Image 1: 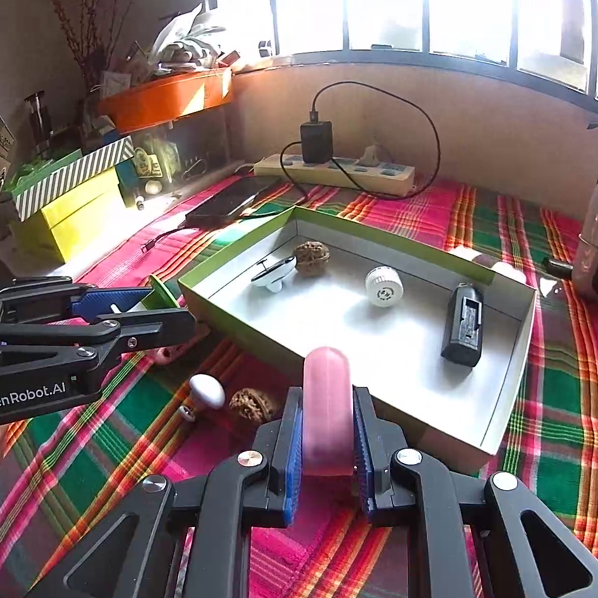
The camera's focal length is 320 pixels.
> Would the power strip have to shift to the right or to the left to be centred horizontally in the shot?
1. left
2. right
1.
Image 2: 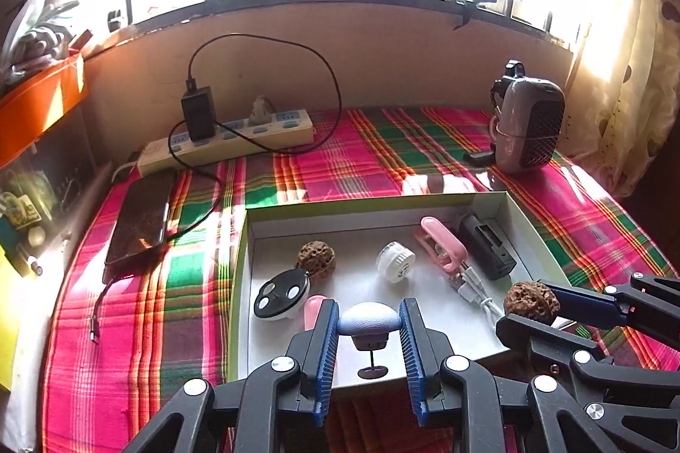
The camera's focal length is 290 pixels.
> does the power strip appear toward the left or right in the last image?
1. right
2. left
2.
